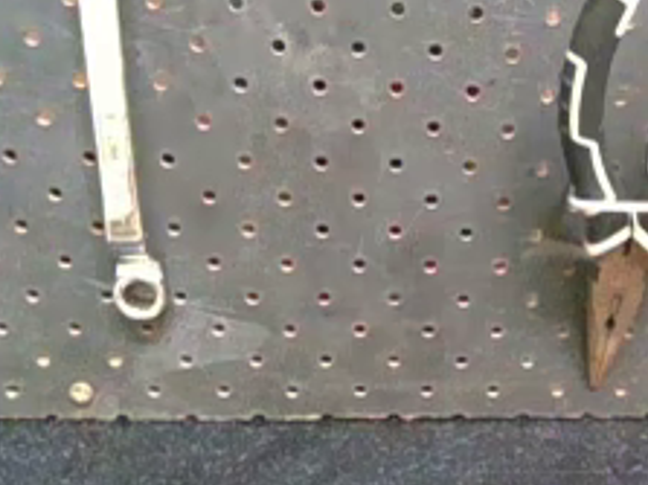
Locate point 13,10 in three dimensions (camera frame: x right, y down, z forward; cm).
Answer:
(-9.6, -7.3, 32.7)

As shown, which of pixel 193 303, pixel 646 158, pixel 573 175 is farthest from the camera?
pixel 193 303

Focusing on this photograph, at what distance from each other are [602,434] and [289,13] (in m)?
0.198

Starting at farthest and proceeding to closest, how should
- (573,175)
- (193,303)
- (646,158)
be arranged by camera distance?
(193,303) > (646,158) > (573,175)

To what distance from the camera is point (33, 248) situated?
14.07 inches

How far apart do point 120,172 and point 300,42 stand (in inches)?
2.93

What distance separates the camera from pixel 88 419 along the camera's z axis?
0.383 metres

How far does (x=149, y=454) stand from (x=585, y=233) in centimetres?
18.0

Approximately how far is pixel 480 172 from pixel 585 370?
0.093 metres

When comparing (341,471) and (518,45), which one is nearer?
(518,45)

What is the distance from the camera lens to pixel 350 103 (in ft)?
1.078

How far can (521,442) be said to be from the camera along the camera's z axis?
1.181 feet

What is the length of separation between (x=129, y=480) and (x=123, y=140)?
0.120 m

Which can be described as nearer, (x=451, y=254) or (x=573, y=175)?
(x=573, y=175)

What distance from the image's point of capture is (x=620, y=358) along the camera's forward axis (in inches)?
14.18

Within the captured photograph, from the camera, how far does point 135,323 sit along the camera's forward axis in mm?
366

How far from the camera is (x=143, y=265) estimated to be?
13.83 inches

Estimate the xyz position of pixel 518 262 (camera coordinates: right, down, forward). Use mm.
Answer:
(73, 8, 347)

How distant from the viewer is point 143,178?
0.344 meters

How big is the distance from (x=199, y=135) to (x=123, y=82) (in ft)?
0.094

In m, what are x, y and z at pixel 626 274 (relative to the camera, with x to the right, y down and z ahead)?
(0.109, 0.011, 0.327)

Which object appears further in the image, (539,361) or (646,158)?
(539,361)

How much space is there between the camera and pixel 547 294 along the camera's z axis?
35.1 cm
